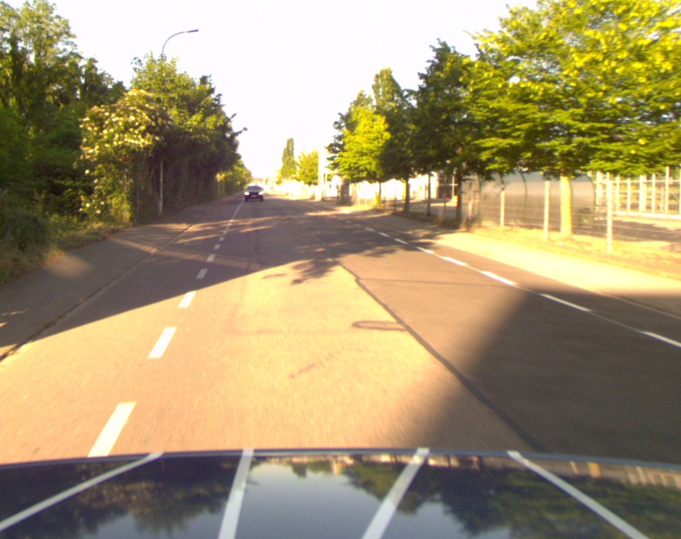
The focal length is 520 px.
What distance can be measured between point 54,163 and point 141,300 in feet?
57.9

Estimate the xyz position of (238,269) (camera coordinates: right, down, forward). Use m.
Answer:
(-2.03, 0.00, 9.97)

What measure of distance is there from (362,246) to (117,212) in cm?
890

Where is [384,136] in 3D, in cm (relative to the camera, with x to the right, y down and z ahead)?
(279, -900, 3485)

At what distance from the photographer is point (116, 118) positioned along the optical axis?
15.9 meters

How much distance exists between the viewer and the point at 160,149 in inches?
769

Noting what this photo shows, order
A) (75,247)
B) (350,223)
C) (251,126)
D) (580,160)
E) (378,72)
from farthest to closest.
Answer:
(378,72), (251,126), (350,223), (580,160), (75,247)

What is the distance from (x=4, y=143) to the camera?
110 ft

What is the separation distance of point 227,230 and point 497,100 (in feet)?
32.1

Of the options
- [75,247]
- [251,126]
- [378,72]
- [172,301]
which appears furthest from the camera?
[378,72]

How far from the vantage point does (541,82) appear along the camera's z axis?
45.0 ft

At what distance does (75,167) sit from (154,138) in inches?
244

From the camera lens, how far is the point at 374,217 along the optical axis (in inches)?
1084

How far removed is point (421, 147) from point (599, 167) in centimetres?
835

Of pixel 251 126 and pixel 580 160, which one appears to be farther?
pixel 251 126

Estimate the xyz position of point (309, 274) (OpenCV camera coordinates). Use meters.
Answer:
(-0.62, 0.07, 9.56)

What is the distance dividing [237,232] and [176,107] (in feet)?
21.8

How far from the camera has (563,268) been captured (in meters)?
12.5

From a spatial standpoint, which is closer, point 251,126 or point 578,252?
point 578,252

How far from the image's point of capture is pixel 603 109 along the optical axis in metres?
12.4

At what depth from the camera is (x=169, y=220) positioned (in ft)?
70.8

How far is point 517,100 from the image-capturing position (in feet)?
47.6

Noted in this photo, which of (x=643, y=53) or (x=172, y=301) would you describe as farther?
(x=643, y=53)
